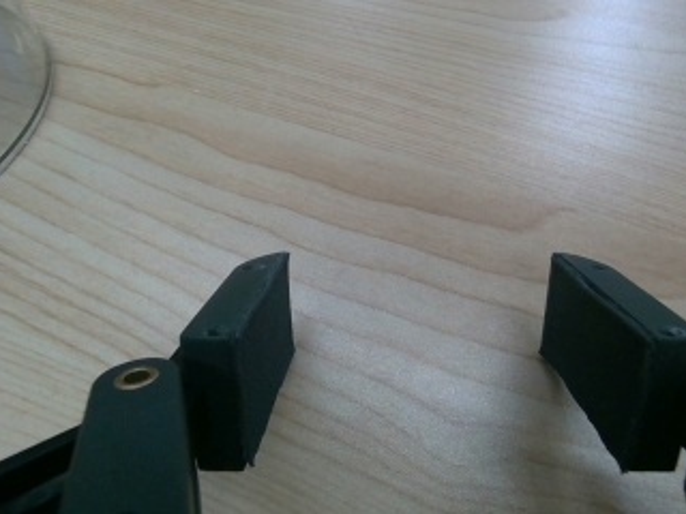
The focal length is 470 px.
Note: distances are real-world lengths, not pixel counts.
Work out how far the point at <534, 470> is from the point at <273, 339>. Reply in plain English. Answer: The segment joining the point at <534, 470> and the point at <273, 339> has a length of 2.3 inches.
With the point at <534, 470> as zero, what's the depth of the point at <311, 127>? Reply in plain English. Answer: The depth offset of the point at <311, 127> relative to the point at <534, 470> is 2.2 inches.
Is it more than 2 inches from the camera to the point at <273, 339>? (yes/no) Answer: yes
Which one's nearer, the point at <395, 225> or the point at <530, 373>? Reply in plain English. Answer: Depth-wise, of the point at <395, 225> and the point at <530, 373>, the nearer is the point at <530, 373>.
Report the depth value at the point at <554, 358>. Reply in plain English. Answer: The depth at the point at <554, 358> is 3.8 inches.
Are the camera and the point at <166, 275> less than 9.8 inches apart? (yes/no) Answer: yes
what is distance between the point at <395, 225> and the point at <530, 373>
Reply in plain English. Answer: The point at <530, 373> lies at a distance from the point at <395, 225> of about 2.0 inches.
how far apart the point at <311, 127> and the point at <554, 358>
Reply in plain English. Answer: Measured in 3D, the distance from the point at <311, 127> to the point at <554, 358> is 3.8 inches.
